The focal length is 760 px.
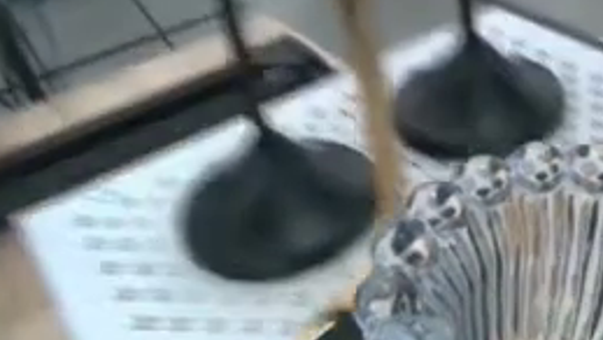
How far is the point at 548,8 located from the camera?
2.467 meters

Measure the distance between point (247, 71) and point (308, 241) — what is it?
56 mm

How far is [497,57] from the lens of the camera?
279mm

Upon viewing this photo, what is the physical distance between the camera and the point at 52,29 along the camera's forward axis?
3.139m

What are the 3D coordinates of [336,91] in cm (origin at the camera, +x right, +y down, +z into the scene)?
(1.6, -3.3, 32.7)

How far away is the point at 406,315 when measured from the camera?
8.2cm

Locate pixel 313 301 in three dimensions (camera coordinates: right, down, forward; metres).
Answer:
(0.004, 0.039, 0.230)

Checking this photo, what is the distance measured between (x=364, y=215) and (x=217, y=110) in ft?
1.305

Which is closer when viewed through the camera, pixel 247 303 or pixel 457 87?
pixel 247 303

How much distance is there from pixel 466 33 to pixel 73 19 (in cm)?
307.8

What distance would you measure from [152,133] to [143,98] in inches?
2.19

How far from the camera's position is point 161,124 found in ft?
2.064

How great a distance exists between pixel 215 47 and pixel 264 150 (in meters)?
0.511

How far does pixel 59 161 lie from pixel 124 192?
0.336 metres

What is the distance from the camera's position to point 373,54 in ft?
0.505

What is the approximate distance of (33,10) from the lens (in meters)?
3.340

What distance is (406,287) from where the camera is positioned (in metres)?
0.083

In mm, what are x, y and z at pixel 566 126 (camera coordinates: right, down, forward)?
(99, -16, 272)

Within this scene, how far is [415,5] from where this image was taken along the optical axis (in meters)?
2.698
